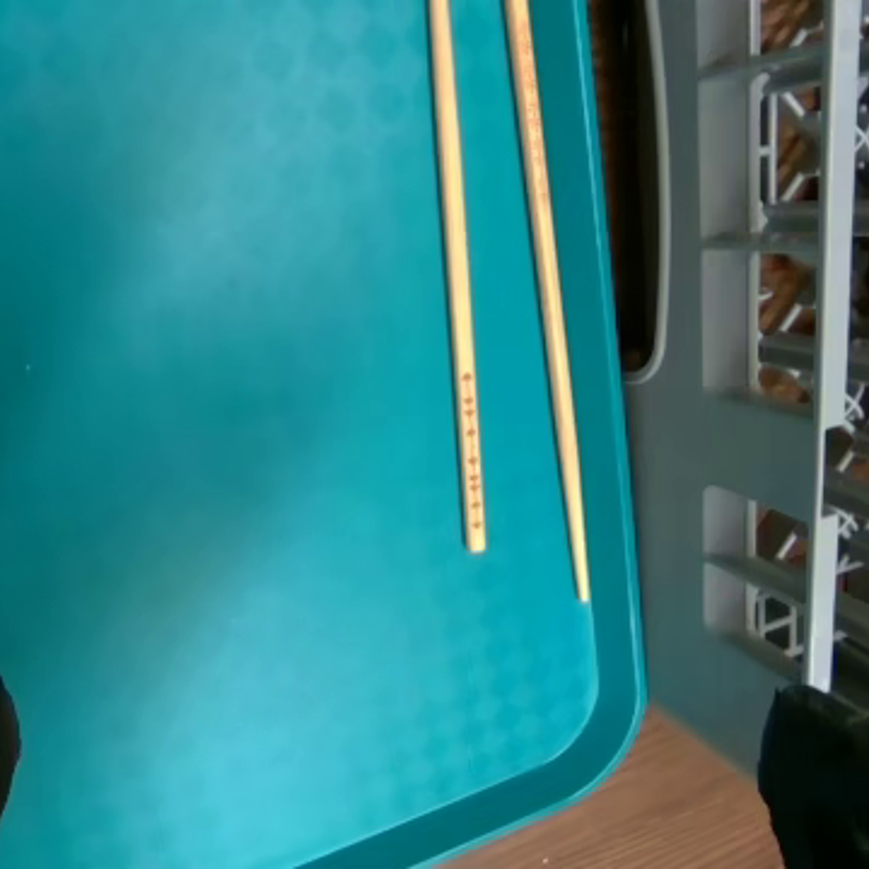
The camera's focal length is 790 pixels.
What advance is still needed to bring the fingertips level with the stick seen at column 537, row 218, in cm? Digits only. 22.3
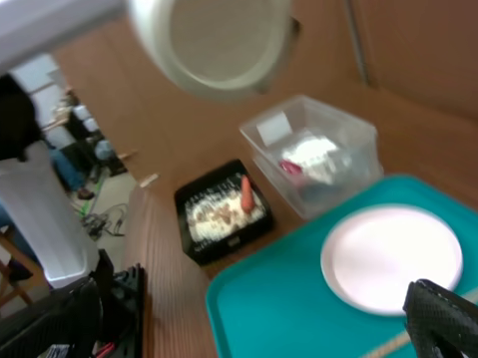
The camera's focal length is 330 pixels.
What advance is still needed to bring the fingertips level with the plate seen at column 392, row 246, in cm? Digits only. 32.1
